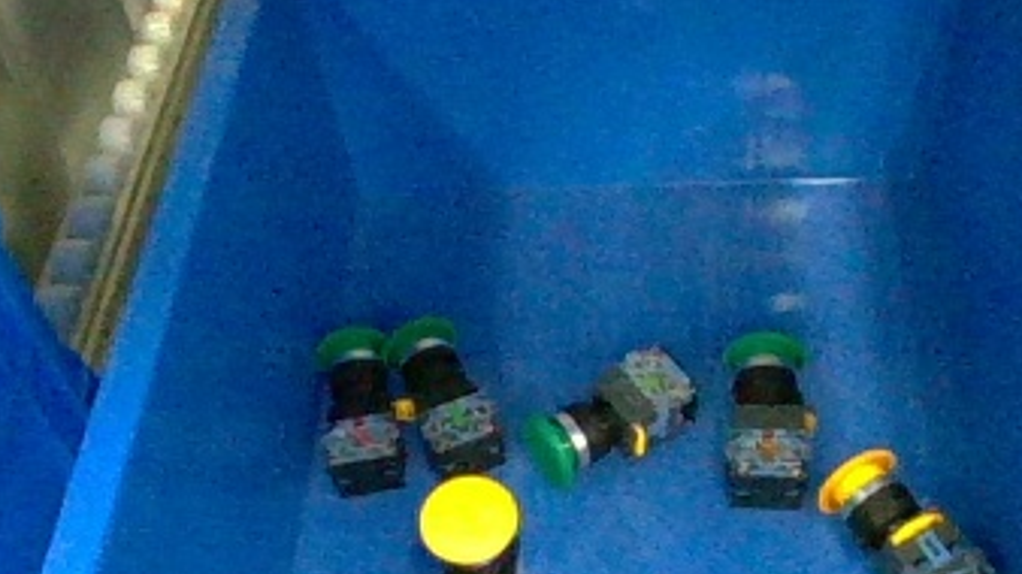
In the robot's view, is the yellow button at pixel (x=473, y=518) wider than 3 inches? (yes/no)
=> No
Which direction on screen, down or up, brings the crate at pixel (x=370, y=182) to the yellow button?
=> Down
